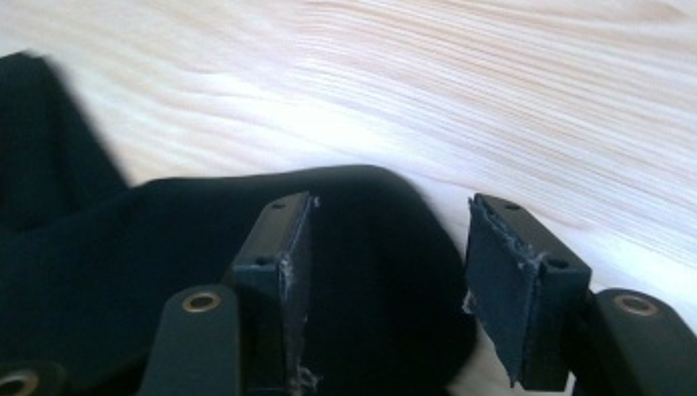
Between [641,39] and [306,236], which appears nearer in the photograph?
[306,236]

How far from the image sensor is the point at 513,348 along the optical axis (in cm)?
7.8

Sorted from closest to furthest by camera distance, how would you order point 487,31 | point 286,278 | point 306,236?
point 286,278 → point 306,236 → point 487,31

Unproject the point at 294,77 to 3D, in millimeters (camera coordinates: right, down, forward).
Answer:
(-22, -50, 181)

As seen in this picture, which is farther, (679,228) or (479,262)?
(679,228)

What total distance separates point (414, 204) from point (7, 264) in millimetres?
151

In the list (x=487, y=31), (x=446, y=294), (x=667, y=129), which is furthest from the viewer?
(x=487, y=31)

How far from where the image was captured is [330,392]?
115 mm

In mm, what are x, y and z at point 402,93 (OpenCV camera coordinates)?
(21, -40, 170)

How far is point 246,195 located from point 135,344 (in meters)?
0.06

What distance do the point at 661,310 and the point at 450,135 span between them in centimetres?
10.3

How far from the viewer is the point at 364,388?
4.46 inches

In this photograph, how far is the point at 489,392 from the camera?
0.401 feet

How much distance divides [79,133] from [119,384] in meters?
0.16

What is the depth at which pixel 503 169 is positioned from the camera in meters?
0.15

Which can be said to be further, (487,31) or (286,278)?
(487,31)

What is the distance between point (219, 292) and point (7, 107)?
178mm

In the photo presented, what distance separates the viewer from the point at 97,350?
13.2 centimetres

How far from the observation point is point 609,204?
0.469 feet

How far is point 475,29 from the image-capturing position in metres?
0.18

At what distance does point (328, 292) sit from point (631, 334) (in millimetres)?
86

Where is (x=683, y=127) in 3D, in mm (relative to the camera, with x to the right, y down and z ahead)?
(115, -24, 149)

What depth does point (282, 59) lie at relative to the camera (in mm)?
186
